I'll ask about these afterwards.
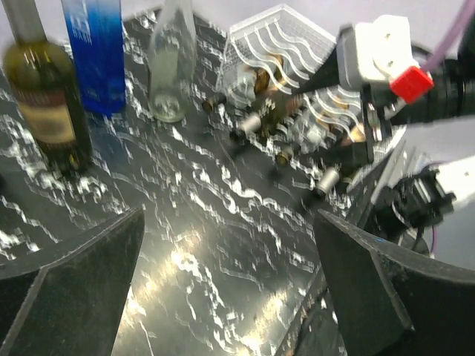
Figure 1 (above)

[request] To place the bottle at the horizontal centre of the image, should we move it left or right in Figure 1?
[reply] right
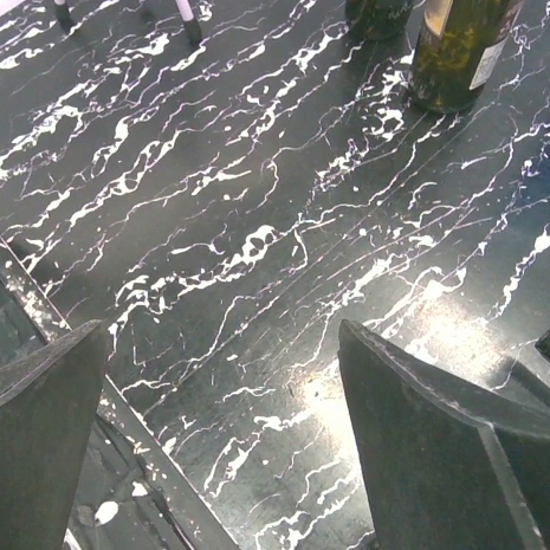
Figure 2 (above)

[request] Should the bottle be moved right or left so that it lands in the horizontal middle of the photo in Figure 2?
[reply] left
